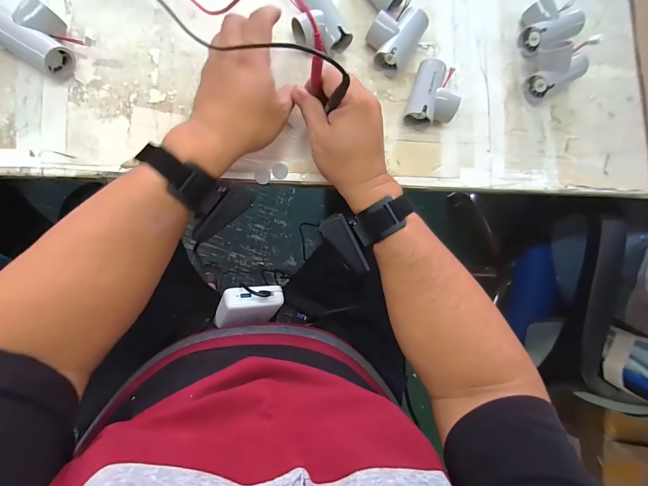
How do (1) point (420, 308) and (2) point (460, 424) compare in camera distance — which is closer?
(2) point (460, 424)

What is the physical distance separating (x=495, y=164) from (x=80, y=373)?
48.8cm

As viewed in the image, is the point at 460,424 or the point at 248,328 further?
the point at 248,328

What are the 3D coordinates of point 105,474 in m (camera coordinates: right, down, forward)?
(-0.123, 0.130, 0.179)

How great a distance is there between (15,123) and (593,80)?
711mm

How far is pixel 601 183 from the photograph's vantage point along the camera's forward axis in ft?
1.424

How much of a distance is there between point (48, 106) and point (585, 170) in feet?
2.141

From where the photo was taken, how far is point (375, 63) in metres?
0.392

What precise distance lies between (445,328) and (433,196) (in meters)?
1.007

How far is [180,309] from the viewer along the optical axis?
61.2 cm

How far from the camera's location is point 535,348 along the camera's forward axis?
2.110ft

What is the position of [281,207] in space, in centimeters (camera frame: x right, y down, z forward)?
(-14.9, -12.6, 111.6)

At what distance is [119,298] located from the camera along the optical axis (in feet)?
0.869

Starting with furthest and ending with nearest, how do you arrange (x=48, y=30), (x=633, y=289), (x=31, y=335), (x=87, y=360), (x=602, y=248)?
(x=633, y=289), (x=602, y=248), (x=48, y=30), (x=87, y=360), (x=31, y=335)

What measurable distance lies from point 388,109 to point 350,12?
131mm

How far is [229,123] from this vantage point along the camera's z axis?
11.19 inches

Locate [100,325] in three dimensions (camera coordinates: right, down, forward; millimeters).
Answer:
(-180, 67, 255)

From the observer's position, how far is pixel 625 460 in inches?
36.27

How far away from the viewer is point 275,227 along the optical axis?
1.105m

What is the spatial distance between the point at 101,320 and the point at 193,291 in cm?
38.8

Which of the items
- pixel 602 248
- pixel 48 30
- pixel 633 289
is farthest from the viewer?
pixel 633 289

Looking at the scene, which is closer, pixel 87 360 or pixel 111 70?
pixel 87 360

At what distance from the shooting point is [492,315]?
293 mm
